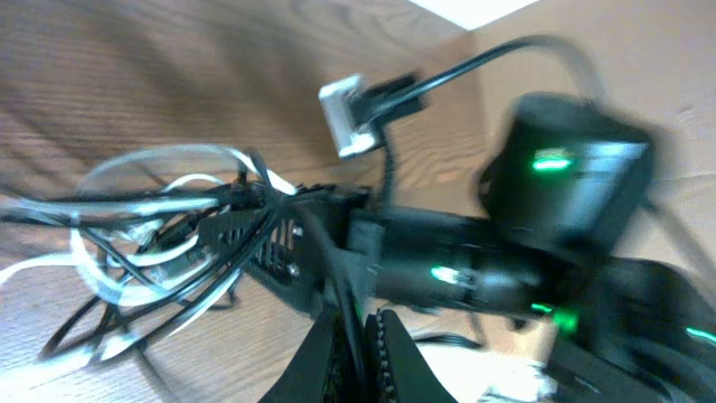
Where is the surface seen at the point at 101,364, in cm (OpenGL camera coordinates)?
(-20.5, -12.8, -28.4)

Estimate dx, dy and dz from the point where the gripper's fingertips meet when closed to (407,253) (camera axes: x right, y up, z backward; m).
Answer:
(0.026, 0.006, -0.097)

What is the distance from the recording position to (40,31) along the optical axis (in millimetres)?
274

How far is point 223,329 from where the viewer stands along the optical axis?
1.179ft

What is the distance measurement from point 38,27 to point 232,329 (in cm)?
30.0

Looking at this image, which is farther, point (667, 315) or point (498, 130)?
point (498, 130)

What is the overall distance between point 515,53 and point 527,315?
0.78 metres

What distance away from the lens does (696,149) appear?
2.086 ft

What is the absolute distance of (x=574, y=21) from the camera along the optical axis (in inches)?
28.71

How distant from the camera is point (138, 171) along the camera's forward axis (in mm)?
315

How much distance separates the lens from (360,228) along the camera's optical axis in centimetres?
17.5

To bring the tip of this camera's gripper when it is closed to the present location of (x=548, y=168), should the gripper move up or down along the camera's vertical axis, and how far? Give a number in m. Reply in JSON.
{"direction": "up", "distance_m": 0.048}

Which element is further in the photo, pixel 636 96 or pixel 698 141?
pixel 636 96

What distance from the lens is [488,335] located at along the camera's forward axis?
2.597 feet

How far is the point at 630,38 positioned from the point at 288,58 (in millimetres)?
648

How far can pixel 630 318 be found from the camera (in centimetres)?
16.5

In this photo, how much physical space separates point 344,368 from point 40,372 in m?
0.30

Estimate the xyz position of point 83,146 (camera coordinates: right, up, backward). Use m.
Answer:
(-0.222, 0.045, -0.287)

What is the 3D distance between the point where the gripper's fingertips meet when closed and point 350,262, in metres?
0.07

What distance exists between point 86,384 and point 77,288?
2.92 inches

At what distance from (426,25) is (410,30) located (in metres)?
0.07

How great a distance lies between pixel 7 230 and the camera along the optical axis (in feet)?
0.82

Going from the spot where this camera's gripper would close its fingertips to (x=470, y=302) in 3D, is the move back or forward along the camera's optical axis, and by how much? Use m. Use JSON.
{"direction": "forward", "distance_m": 0.100}

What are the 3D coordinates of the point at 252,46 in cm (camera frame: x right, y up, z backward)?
(-12.4, 17.7, -41.3)

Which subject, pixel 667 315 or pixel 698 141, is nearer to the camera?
pixel 667 315

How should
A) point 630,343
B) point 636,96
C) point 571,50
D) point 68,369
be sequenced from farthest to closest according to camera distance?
point 571,50 → point 636,96 → point 68,369 → point 630,343

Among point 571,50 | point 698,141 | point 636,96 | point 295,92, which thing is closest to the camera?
point 295,92
